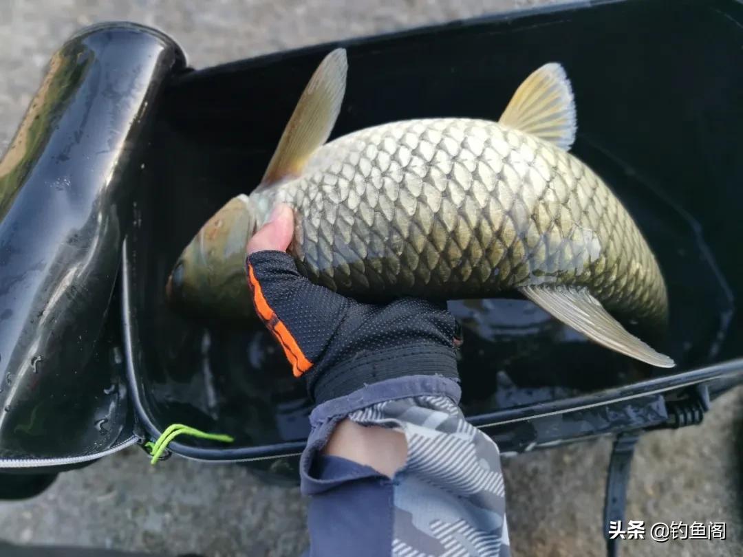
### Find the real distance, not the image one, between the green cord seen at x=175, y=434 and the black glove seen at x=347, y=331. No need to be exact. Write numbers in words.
Eleven centimetres

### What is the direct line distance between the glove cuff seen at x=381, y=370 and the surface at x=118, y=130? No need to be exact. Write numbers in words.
Twenty-two centimetres

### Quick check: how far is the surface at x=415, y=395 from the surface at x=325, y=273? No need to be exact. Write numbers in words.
Eleven centimetres

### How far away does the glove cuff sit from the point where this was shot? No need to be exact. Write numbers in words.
Forty-nine centimetres

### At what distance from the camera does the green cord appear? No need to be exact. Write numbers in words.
Fifty-two centimetres

